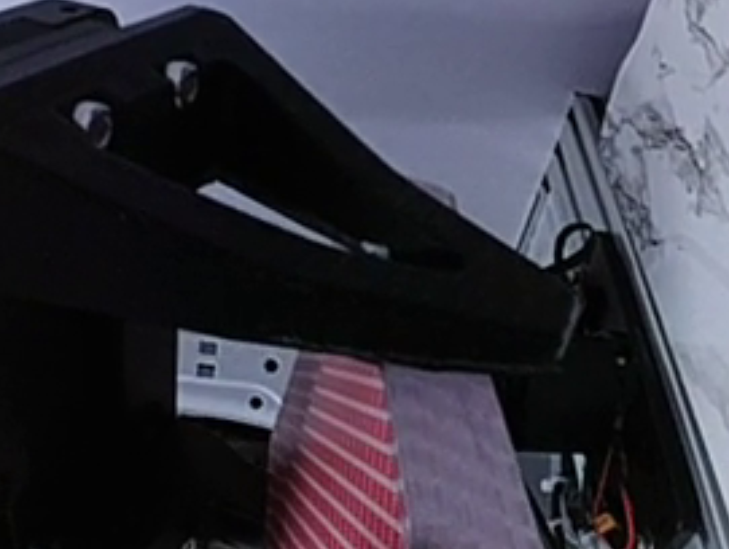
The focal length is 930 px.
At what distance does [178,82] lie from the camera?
0.410 feet

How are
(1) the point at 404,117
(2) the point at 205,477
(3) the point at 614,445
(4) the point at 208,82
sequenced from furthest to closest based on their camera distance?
1. (1) the point at 404,117
2. (3) the point at 614,445
3. (2) the point at 205,477
4. (4) the point at 208,82

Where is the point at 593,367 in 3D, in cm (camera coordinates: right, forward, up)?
(11.2, 45.0, -4.7)

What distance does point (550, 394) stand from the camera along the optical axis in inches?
17.45

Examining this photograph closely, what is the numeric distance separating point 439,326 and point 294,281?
1.7cm

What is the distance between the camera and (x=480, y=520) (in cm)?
8.7

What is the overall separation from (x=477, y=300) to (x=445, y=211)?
0.071 feet

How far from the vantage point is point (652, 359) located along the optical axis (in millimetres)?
443

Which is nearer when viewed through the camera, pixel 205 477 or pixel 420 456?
pixel 420 456

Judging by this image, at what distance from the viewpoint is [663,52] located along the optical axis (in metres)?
0.469

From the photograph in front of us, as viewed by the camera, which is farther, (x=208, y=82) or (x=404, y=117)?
(x=404, y=117)

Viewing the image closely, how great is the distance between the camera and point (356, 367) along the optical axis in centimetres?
11.2

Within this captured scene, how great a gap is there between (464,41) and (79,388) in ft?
1.561

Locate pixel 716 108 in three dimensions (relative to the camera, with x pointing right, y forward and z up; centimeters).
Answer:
(16.4, 40.4, 7.5)

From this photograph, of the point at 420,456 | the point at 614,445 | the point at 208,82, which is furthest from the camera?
the point at 614,445

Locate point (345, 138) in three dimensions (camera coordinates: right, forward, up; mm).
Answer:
(-3, 133, 20)

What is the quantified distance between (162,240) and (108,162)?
0.012m

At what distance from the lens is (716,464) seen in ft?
1.229

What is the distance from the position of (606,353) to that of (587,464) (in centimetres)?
7.3

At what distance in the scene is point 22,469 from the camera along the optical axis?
0.140 meters

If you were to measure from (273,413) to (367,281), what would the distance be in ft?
1.023

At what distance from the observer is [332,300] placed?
0.337 ft
